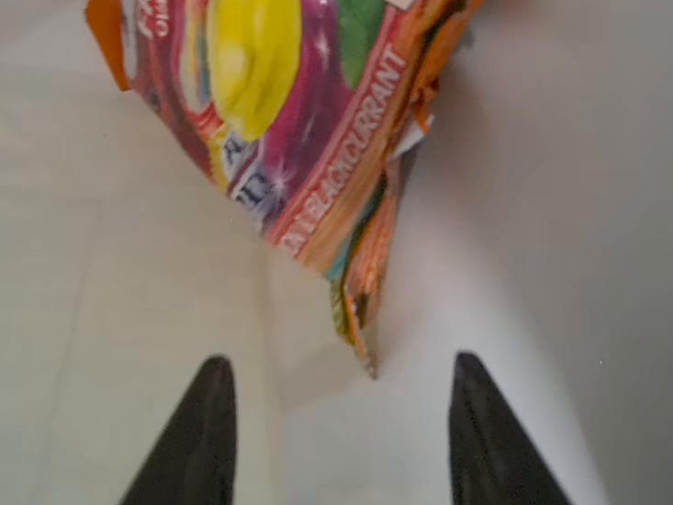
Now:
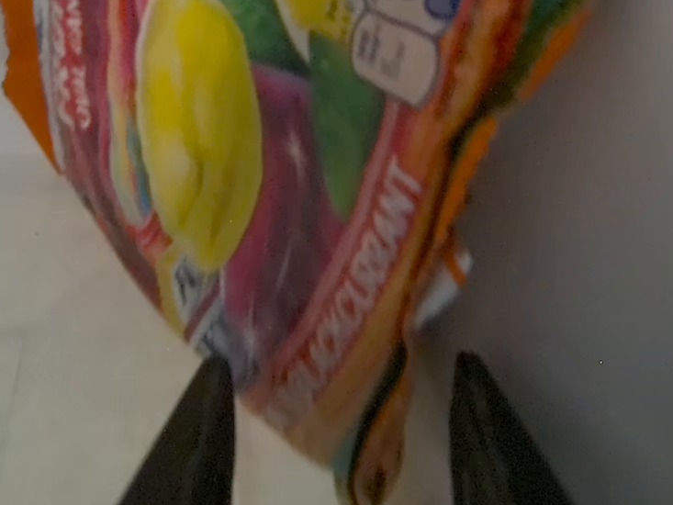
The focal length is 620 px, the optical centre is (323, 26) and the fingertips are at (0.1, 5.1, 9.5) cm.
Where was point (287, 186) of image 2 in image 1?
[315, 71]
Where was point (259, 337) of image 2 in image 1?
[285, 180]
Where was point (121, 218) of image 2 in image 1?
[184, 106]
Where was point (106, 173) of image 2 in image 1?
[175, 71]
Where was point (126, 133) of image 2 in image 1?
[196, 39]
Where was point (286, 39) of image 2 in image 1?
out of view
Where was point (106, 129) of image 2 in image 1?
[180, 37]
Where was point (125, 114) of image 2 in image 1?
[197, 24]
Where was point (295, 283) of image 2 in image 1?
[314, 139]
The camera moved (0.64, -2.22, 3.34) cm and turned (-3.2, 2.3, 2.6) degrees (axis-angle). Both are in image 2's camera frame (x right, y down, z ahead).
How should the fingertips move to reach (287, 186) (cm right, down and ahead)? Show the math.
Same point in image 1: (315, 71)
Lens distortion: small
With the camera's turn undone = (315, 71) rotated by (3.2, -2.3, -2.6) degrees = (291, 37)
Shift in y = 37 − 186 = -149 px
Pixels from centre = 37 − 26 = 11 px
Depth = (focal length × move down − pixels from centre × move ahead) ÷ shift = (620 × (-2.22) − 11 × 3.34) ÷ (-149) = (-1376.4 − 36.74) ÷ (-149) = -1413.14 ÷ (-149) = 9.5 cm
Right of the camera ≈ -0.6 cm
Down from the camera ≈ 2.3 cm
From the fingertips = (right, down, depth) − fingertips = (-0.6, 2.3, 9.5) − (0.1, 5.1, 9.5) = (-0.7, -2.8, 0.0) cm
Between the fingers? no
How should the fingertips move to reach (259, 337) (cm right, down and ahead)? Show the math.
Same point in image 1: (285, 180)
Lens distortion: small
With the camera's turn undone = (285, 180) rotated by (3.2, -2.3, -2.6) degrees = (267, 146)
Shift in y = 146 − 337 = -191 px
Pixels from centre = 146 − 26 = 120 px
Depth = (focal length × move down − pixels from centre × move ahead) ÷ shift = (620 × (-2.22) − 120 × 3.34) ÷ (-191) = (-1376.4 − 400.8) ÷ (-191) = -1777.2 ÷ (-191) = 9.3 cm
Right of the camera ≈ -1.0 cm
Down from the camera ≈ 4.4 cm
From the fingertips = (right, down, depth) − fingertips = (-1.0, 4.4, 9.3) − (0.1, 5.1, 9.5) = (-1.1, -0.7, -0.2) cm
Between the fingers? yes
